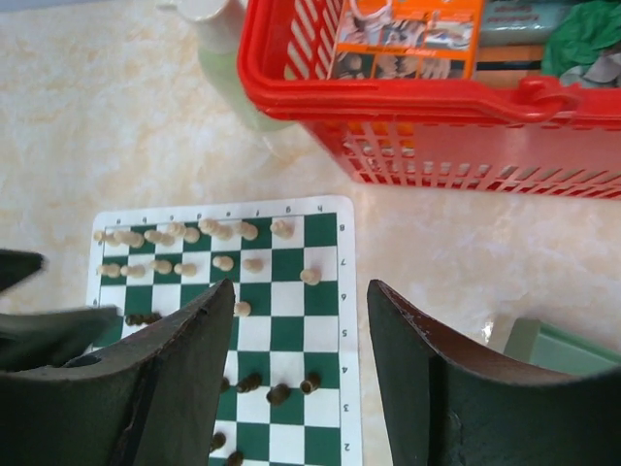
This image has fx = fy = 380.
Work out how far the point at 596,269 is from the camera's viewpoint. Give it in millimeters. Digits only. 358
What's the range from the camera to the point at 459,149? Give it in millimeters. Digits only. 261
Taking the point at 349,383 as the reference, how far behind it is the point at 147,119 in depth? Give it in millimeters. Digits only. 113
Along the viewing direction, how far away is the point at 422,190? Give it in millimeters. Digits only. 406
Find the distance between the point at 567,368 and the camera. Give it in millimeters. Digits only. 349
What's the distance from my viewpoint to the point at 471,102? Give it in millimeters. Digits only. 166
